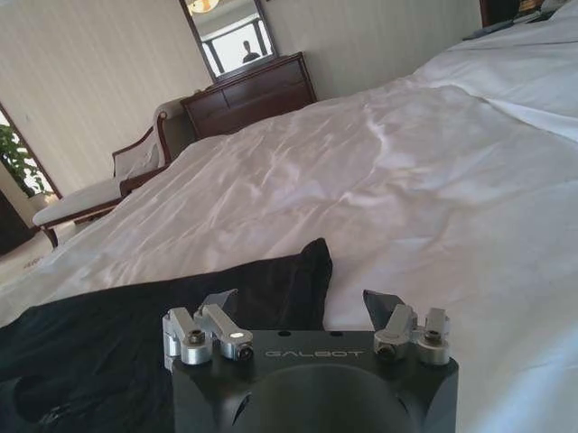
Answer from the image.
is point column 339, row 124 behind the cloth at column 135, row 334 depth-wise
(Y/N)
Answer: Y
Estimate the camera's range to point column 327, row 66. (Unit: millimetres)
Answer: 3358 millimetres
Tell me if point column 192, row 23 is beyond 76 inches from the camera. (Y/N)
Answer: Y
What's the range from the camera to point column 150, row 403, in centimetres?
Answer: 31.8 centimetres
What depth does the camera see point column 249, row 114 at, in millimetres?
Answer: 3150 millimetres
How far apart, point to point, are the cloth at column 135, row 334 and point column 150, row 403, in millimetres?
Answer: 130 millimetres
